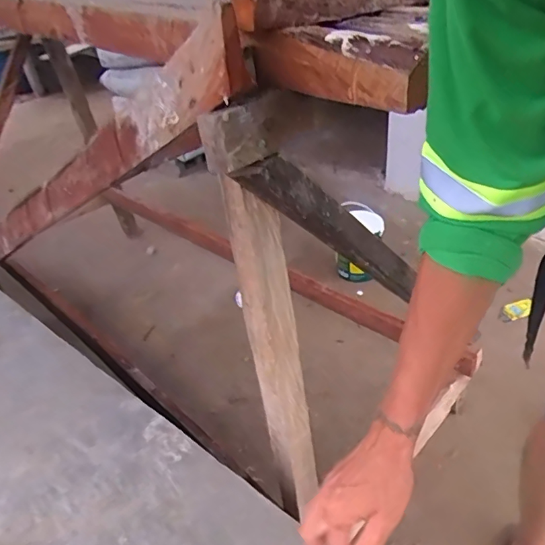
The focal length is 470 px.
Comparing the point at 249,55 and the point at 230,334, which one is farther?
the point at 230,334

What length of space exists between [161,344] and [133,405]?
2.560 ft

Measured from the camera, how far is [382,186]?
2.215m

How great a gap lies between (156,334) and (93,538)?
99.9cm

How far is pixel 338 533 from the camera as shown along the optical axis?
405mm

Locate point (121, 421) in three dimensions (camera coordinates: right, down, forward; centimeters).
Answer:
(-22.3, 22.2, 69.9)

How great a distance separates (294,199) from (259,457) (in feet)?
2.696

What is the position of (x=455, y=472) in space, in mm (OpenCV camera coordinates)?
(445, 486, 1070)

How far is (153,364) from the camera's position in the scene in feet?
4.623

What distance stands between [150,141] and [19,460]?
46.8cm

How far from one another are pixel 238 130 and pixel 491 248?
0.248 meters

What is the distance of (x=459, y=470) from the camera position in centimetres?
107.3

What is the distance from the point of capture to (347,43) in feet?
1.340

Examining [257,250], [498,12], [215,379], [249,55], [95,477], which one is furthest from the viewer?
[215,379]

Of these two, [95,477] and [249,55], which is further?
[95,477]

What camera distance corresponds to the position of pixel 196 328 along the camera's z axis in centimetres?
157.3

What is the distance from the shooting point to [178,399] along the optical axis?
1.301 m

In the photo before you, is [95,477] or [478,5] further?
[95,477]

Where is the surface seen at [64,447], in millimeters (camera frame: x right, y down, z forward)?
(-292, 248, 668)

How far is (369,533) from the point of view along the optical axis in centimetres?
38.7

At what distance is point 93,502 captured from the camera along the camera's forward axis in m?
0.600

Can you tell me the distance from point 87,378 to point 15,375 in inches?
4.39

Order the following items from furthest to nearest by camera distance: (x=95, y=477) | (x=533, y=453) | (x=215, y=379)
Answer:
1. (x=215, y=379)
2. (x=533, y=453)
3. (x=95, y=477)
